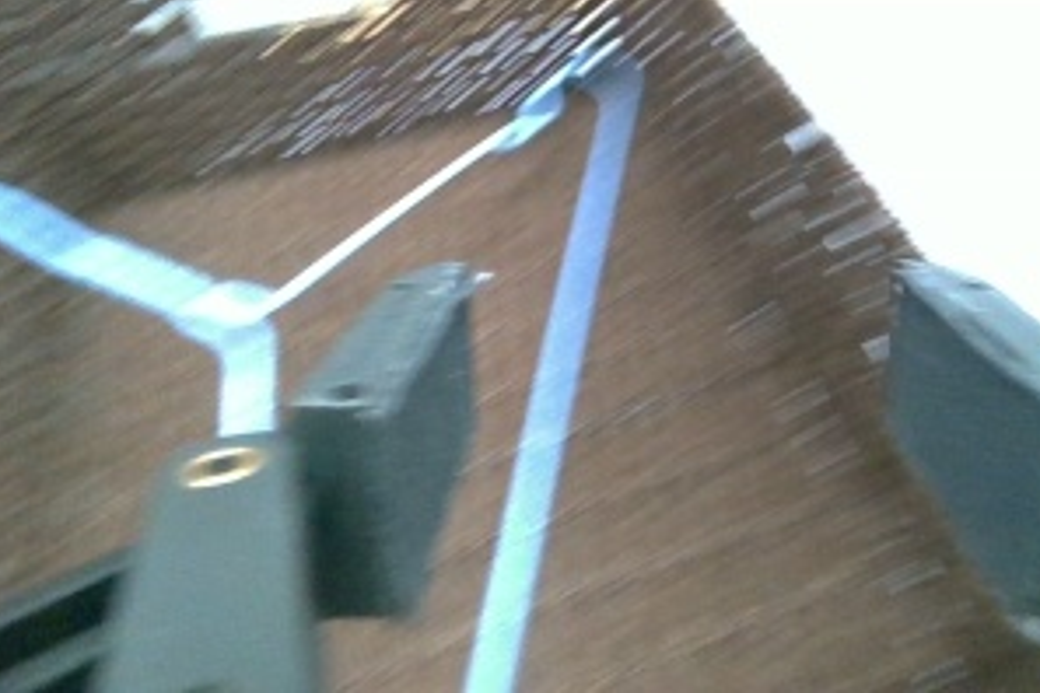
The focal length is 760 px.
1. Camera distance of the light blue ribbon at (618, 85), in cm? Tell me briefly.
36.2cm from the camera.
